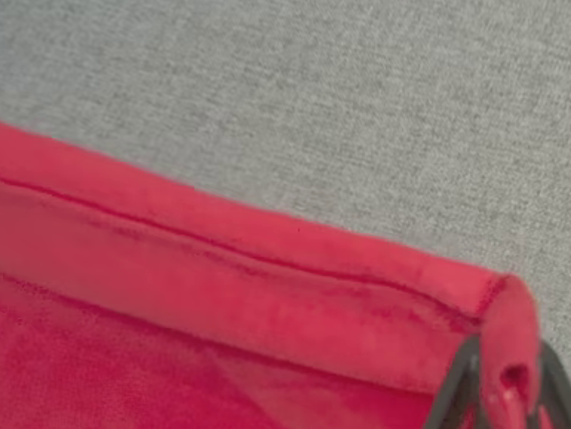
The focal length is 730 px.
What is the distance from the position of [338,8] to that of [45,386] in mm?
127

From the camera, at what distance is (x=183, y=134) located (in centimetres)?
21.4

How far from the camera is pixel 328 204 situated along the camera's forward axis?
7.62 inches

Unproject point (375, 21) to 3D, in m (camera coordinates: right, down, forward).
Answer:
(0.026, -0.055, 0.215)

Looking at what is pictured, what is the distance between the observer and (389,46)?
21.0 centimetres

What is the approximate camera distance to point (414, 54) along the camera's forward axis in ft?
0.678

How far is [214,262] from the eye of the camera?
187mm

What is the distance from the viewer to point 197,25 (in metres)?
0.230

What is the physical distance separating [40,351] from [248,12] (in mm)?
109

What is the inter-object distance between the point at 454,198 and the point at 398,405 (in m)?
0.056

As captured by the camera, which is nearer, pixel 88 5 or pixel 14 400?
pixel 14 400

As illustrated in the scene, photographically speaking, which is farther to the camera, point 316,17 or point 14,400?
point 316,17

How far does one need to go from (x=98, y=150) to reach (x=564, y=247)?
0.417 feet

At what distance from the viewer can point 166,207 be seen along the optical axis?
0.192 metres

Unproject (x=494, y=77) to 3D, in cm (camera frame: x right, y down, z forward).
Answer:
(5.6, -3.8, 19.7)

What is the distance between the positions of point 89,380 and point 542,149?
4.96 inches

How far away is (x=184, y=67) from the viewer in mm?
224

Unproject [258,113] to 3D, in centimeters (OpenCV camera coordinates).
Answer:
(-0.6, -2.7, 21.1)

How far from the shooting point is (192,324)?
0.609 feet

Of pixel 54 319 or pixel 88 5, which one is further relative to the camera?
pixel 88 5

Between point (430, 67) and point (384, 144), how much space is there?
0.088ft
